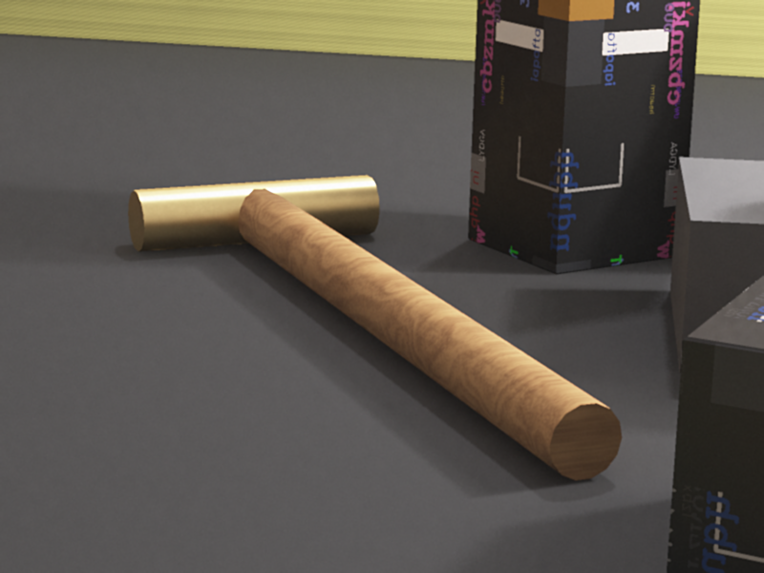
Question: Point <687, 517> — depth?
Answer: It's 46.7 centimetres away.

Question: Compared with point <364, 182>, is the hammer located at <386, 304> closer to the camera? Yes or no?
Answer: yes

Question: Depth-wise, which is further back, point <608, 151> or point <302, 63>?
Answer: Point <302, 63> lies farther out.

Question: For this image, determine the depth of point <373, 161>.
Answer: I'd say 103.1 centimetres.

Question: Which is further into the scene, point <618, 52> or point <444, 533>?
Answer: It would be point <618, 52>.

